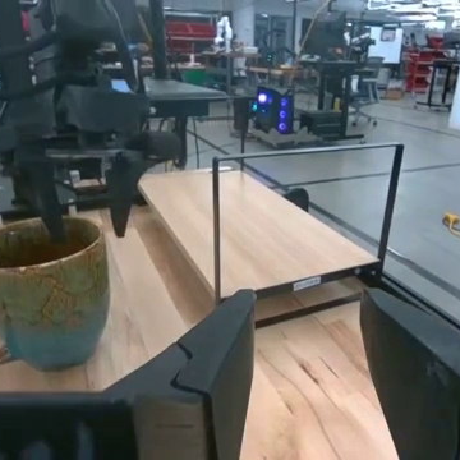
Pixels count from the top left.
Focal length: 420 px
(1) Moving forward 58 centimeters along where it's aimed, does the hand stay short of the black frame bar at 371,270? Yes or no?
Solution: No
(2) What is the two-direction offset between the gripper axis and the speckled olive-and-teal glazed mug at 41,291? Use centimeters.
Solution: Left 18.1 centimeters, down 9.5 centimeters
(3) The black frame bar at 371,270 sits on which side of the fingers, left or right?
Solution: Right
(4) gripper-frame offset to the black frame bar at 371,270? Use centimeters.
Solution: Right 10.9 centimeters, down 15.7 centimeters, forward 34.4 centimeters
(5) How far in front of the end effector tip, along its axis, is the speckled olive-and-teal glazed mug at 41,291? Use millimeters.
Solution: 178 millimeters
